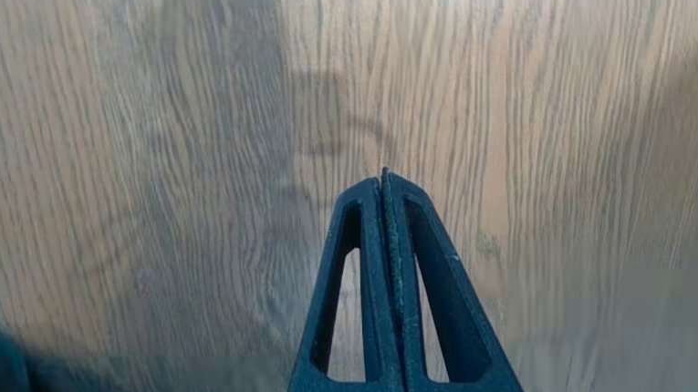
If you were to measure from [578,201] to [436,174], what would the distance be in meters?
0.109

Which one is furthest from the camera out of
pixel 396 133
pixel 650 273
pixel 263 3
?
pixel 650 273

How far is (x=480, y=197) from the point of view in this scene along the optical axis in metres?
0.437

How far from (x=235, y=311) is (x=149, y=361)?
0.094m

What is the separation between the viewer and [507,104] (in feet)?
1.352

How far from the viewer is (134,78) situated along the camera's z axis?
1.312 feet

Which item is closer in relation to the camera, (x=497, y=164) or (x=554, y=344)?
(x=497, y=164)

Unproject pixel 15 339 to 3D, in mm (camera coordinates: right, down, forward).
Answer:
(-284, 121, 482)

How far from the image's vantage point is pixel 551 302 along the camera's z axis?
0.470m

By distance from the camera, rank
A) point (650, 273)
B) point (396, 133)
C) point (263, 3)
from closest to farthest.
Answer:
point (263, 3) → point (396, 133) → point (650, 273)

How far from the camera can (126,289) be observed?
0.465 meters

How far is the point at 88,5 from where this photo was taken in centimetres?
38.1

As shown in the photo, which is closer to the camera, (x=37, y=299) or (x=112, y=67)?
(x=112, y=67)

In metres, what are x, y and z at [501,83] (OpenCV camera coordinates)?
(0.102, -0.078, 0.407)

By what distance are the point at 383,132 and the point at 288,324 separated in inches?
7.09

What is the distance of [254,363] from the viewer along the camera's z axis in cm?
49.5

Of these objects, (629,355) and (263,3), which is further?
(629,355)

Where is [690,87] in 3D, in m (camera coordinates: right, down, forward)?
(0.233, -0.075, 0.408)

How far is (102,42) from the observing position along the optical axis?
39.0cm

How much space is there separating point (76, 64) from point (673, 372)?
0.528 m

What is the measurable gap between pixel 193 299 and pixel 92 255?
86 mm

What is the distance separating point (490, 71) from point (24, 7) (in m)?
0.312

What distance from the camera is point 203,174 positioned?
16.88 inches
